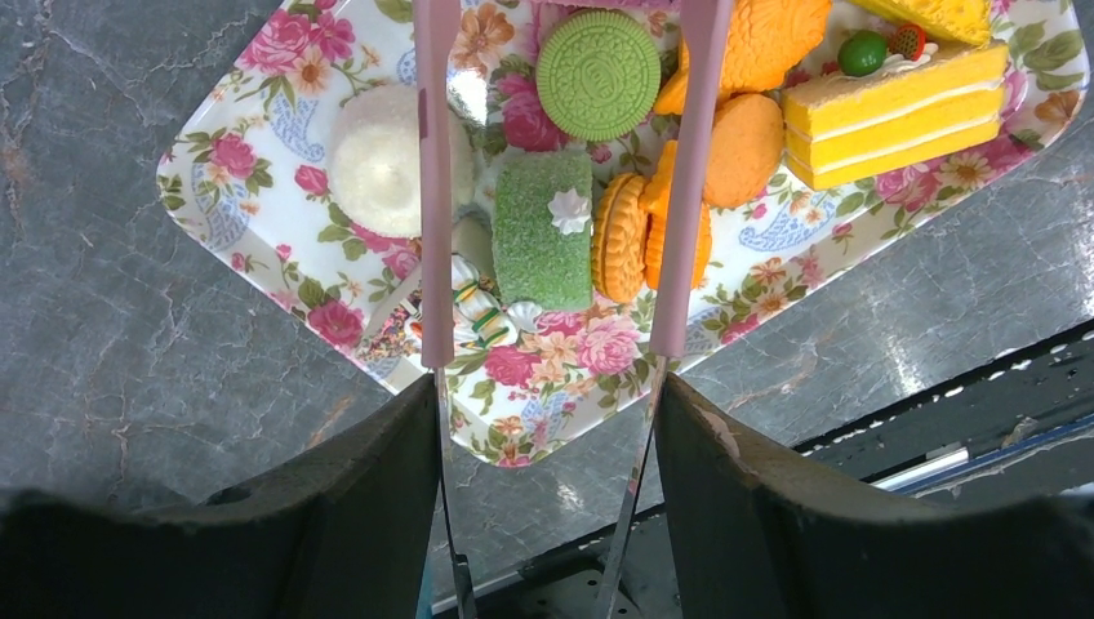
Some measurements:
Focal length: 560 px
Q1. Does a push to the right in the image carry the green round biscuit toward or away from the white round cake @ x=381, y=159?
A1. Away from.

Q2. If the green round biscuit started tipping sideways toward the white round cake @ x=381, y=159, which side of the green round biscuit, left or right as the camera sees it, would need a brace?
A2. Left.

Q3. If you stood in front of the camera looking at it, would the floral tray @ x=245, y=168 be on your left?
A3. No.

